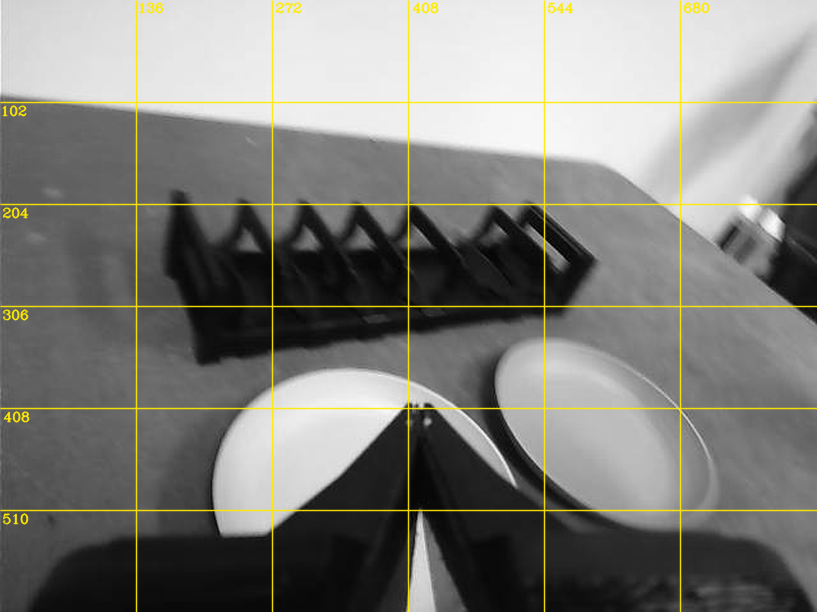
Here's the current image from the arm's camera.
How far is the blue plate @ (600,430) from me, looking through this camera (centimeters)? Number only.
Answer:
52.2
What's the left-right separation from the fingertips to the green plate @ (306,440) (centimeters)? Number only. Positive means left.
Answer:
+7.7
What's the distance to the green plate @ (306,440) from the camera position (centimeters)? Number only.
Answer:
40.3
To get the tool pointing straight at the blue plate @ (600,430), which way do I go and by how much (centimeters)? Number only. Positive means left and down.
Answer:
(-16.4, +21.5)
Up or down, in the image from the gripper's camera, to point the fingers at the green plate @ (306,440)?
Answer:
down
